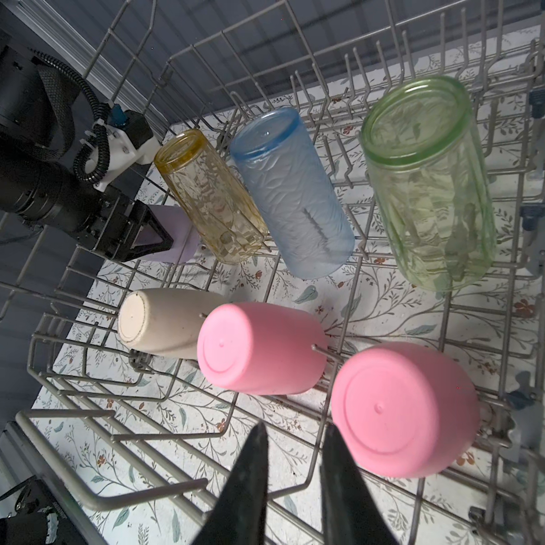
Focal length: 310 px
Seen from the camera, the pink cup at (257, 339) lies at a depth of 0.219 meters.
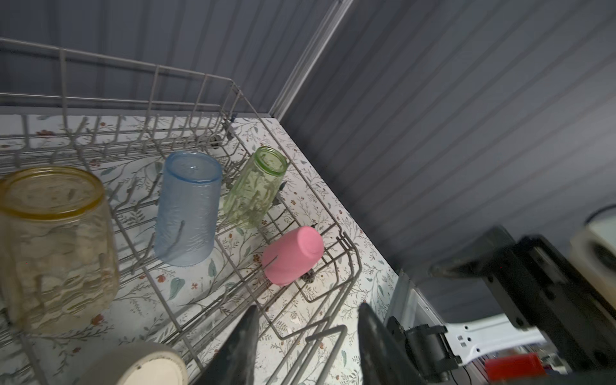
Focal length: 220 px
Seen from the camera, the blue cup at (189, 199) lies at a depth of 0.262 meters.
